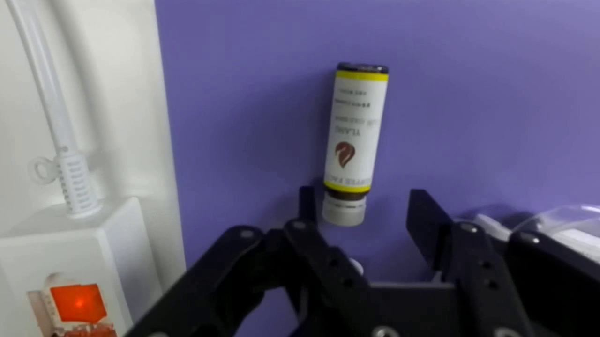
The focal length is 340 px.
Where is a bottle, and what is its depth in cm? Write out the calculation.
Pixel: (361, 78)
Edge pixels: (340, 225), (363, 64)
Span in pixels = √((363 − 340)² + (225 − 64)²) = 163 px
True span ≈ 8.0 cm
Depth = focal length × true span ÷ span in pixels = 340 × 8.0 ÷ 163 = 16.7 cm
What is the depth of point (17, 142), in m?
0.171
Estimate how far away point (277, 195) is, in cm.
18.8
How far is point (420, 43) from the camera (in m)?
0.169
